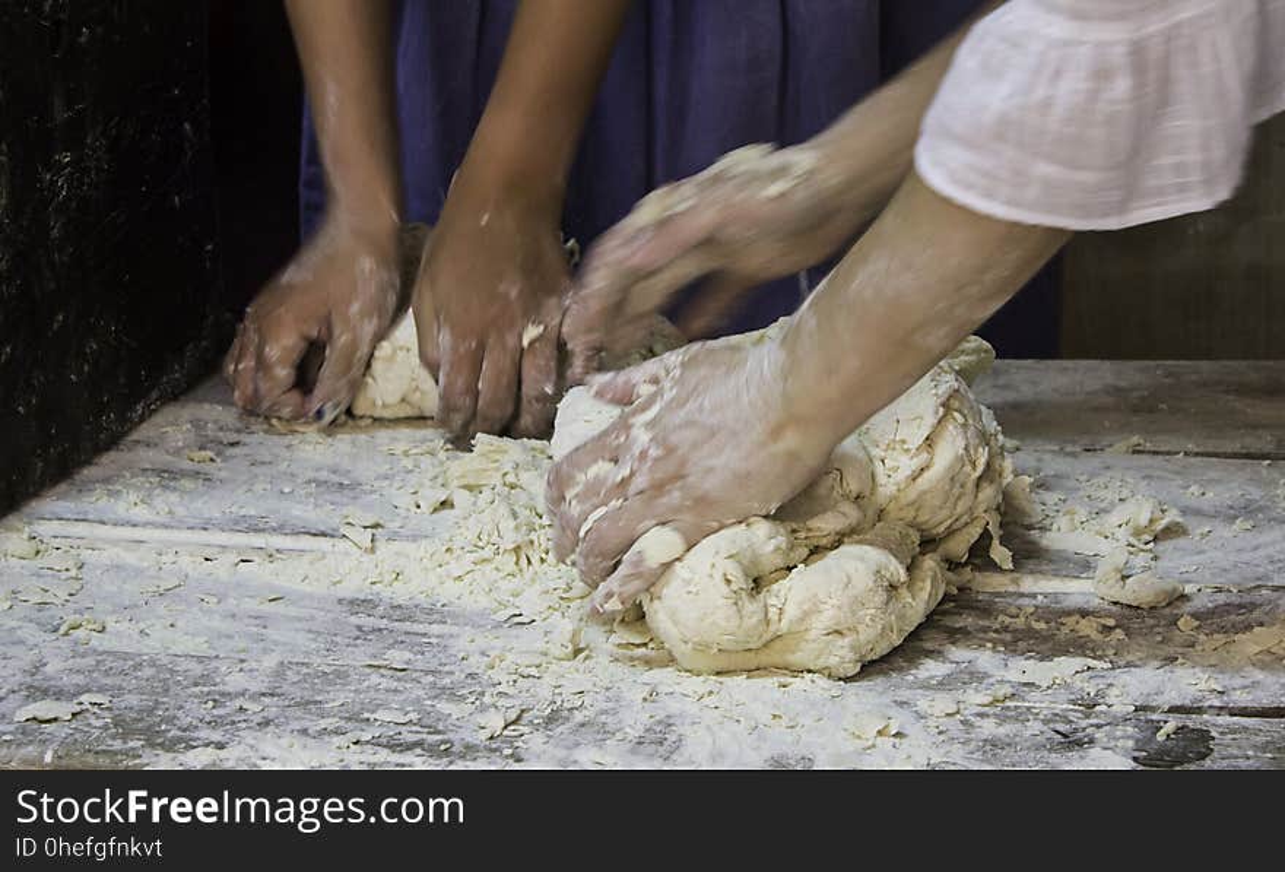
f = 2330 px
For this image, determine the depth of the kneaded dough at column 837, row 538. Round it.
Answer: 1.3 metres
Please report the distance between the lens and point column 409, row 593. Round it.
Answer: 1.4 metres
Is point column 302, row 682 farther from the camera than point column 246, row 431? Write 1 for yes and 0 for no.
Answer: 0
how about point column 444, row 102, is it farther than 0.9 metres from the camera
Write 1 for yes and 0 for no.
Answer: 1
What is the distance between the kneaded dough at column 837, row 538 and point column 302, row 682, measured point to point? Round it.
Answer: 0.3 metres
